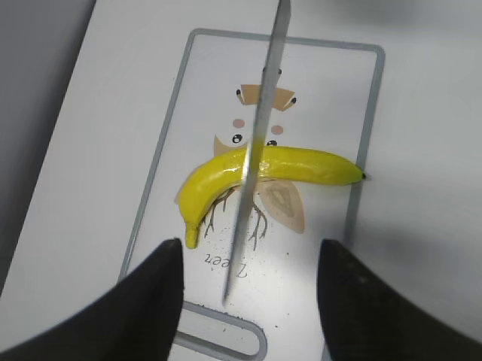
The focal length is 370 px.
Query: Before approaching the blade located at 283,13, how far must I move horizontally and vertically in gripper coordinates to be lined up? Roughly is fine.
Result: 0.04 m to the right and 0.09 m up
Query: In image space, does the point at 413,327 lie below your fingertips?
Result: yes
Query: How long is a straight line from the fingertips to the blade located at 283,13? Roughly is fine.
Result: roughly 0.36 m
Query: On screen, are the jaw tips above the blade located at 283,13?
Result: no
